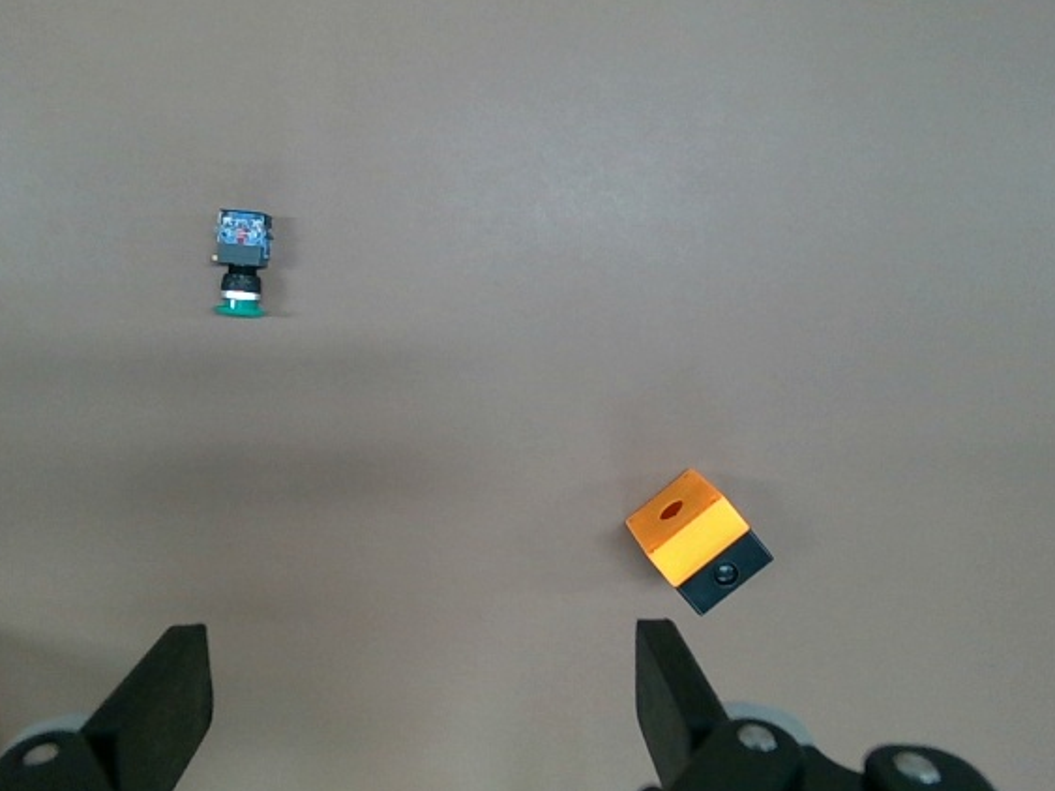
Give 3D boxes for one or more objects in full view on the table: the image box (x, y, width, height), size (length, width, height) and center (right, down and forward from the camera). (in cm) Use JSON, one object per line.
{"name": "orange and black block", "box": [626, 469, 146, 146], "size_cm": [7.4, 7.1, 7.6], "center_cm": [12.9, 10.9, 58.5]}

